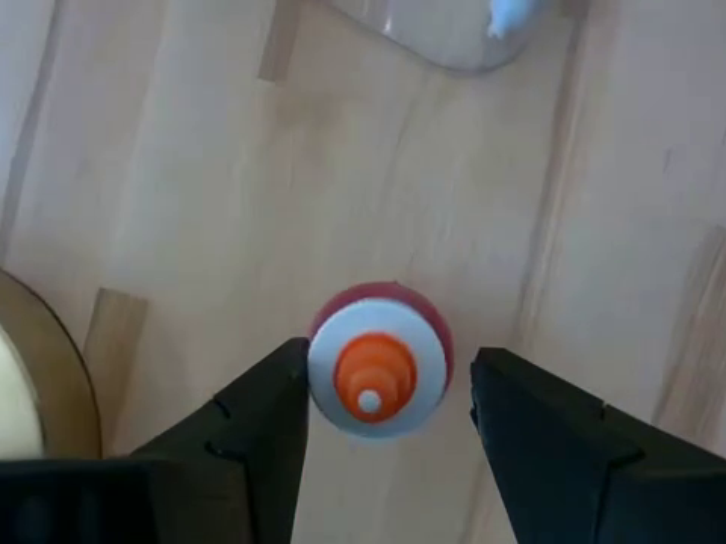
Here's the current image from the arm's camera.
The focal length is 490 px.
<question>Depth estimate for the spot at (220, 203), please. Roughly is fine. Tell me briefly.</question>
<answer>Depth: 19 cm.</answer>
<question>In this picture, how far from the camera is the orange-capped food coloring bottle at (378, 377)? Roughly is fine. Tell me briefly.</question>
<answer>9 cm.</answer>
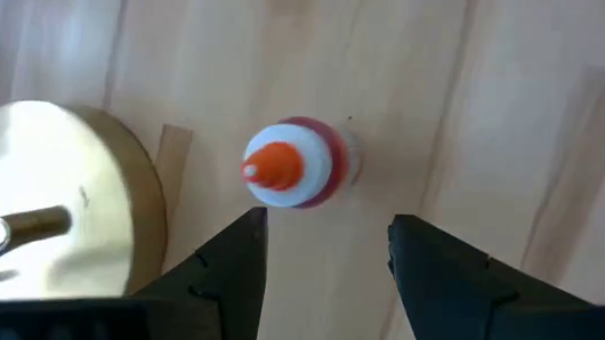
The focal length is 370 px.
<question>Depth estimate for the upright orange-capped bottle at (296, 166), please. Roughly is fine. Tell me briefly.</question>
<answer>Depth: 12 cm.</answer>
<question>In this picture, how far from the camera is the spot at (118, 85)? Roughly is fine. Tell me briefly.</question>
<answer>24 cm.</answer>
